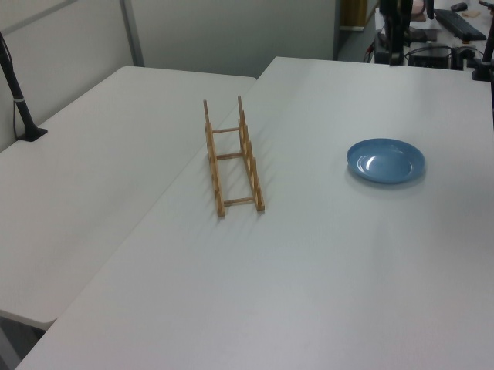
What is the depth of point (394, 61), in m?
1.147
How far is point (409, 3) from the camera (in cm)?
108.8
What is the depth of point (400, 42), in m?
1.101
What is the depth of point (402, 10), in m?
1.089
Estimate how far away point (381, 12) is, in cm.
111.5
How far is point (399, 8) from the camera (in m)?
1.085
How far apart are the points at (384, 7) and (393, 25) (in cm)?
4.8
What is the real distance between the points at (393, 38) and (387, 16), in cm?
5.6
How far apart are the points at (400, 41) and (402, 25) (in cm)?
5.6
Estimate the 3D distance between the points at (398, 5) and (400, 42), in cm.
8.2
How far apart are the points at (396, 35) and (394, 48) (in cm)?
3.2
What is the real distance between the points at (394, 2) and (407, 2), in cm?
3.3
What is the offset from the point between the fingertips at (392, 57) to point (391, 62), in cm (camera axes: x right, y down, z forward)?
-1.5, 2.3, -4.3
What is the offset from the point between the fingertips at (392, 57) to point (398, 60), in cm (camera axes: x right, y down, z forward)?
0.0, 2.1, -4.8
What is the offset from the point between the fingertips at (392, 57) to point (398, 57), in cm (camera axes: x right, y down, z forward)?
-0.1, 1.4, -5.3
